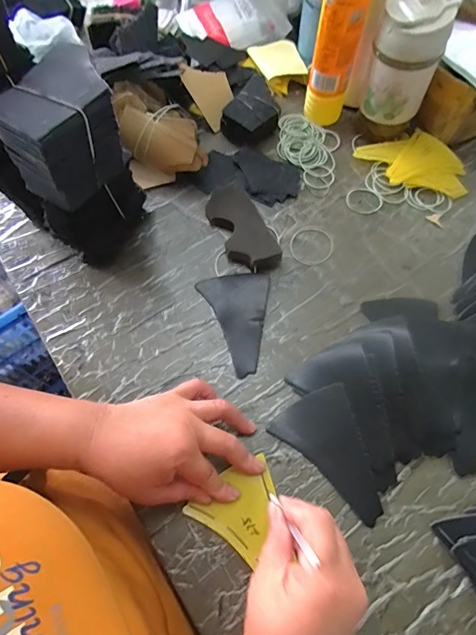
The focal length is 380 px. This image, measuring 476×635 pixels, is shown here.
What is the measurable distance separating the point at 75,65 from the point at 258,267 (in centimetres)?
25.9

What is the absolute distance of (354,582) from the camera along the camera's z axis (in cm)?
23.9

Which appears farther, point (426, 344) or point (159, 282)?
point (159, 282)

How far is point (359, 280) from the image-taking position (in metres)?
0.45

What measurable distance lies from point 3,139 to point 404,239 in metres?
0.44

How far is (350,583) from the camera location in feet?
0.78

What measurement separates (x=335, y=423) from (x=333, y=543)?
14.3 cm

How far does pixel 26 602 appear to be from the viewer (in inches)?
7.78

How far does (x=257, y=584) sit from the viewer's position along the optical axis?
0.839 feet

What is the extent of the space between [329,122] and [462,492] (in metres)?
0.50

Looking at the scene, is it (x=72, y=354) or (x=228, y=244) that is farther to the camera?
(x=228, y=244)

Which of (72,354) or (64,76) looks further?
(72,354)

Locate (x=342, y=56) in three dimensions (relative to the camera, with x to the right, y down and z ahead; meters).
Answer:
(0.129, -0.322, 0.473)

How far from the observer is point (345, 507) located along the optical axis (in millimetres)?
351

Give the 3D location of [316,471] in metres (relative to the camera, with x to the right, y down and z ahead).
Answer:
(0.075, 0.146, 0.365)

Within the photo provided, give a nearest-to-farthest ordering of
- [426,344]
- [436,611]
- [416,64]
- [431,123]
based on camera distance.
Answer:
[436,611]
[426,344]
[416,64]
[431,123]

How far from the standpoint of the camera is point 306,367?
1.331 ft

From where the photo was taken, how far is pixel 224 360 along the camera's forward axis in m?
0.41

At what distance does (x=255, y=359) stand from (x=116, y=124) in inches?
10.34

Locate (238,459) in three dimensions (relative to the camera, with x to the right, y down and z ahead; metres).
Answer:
(0.000, 0.127, 0.342)

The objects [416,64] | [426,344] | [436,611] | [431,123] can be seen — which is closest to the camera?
[436,611]

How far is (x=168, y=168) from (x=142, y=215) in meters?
0.07

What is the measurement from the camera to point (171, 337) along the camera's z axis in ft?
1.39
